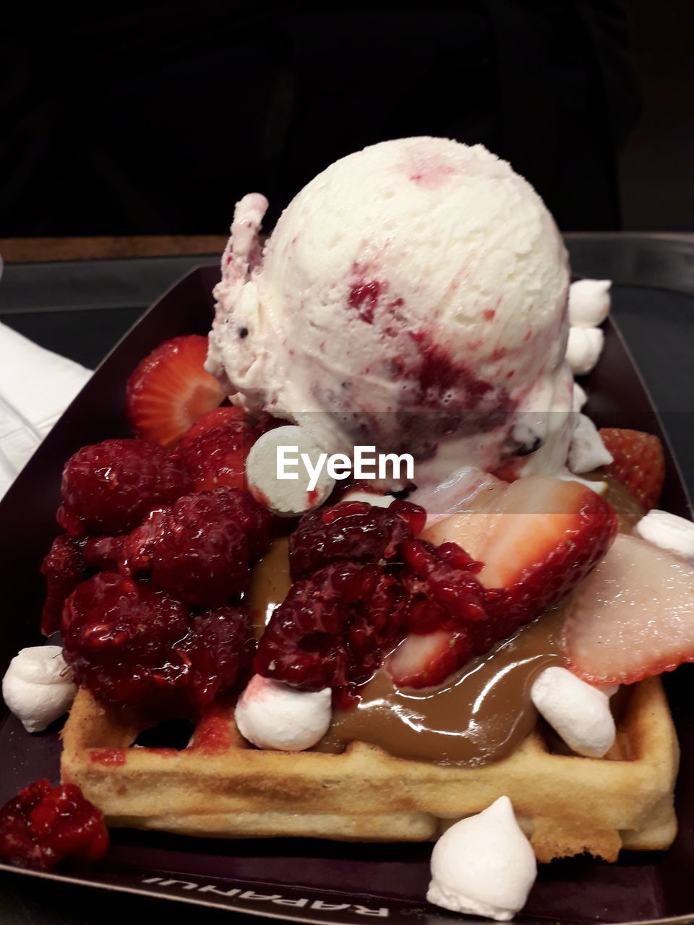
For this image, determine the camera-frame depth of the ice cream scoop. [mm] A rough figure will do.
228 mm
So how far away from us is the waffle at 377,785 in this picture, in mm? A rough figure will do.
217 mm
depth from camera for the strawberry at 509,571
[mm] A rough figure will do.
220 mm
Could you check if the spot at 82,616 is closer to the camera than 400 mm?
Yes
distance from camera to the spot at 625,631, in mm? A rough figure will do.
225 mm
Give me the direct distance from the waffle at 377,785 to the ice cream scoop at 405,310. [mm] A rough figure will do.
84 mm
